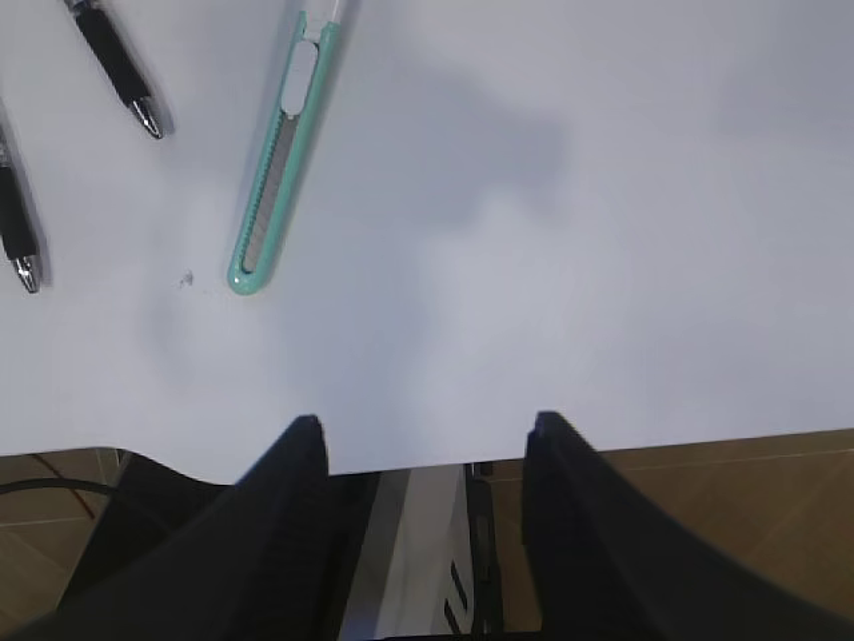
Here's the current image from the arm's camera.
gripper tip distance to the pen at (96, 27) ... 23.3 centimeters.
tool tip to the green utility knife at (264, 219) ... 17.5 centimeters.
